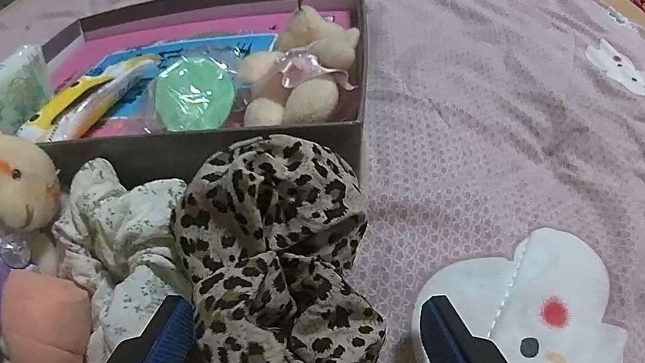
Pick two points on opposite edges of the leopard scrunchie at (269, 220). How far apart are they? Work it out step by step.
Actual size ≈ 4.8 cm
Edge pixels: (196, 327), (356, 292)
Apparent size = √((356 - 196)² + (327 - 292)²) = 164 px
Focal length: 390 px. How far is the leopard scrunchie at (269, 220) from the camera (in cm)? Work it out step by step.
Depth = focal length × actual size / apparent size = 390 × 4.8 / 164 = 11.4 cm
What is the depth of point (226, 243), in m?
0.12
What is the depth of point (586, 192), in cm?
16.5
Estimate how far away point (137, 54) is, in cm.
29.9
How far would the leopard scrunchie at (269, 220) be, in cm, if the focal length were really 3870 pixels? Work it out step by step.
Depth = focal length × actual size / apparent size = 3870 × 4.8 / 164 = 113.3 cm
